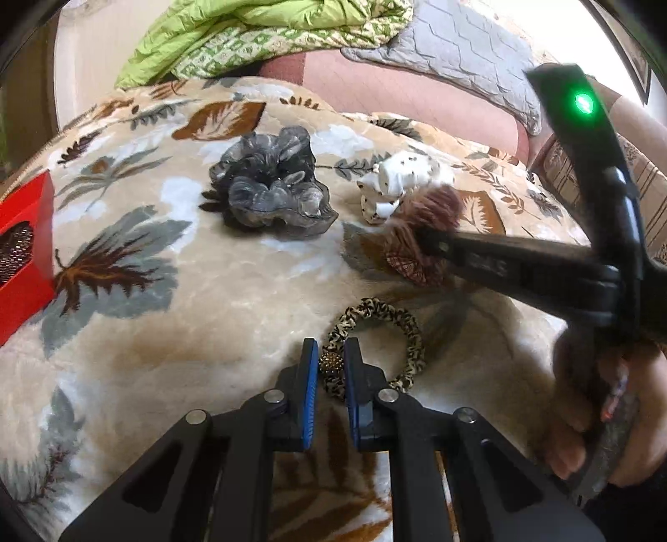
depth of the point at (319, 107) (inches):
15.7
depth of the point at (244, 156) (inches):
6.7
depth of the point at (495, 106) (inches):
19.3
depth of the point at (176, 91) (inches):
14.4
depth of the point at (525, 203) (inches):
15.2
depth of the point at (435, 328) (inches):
5.9
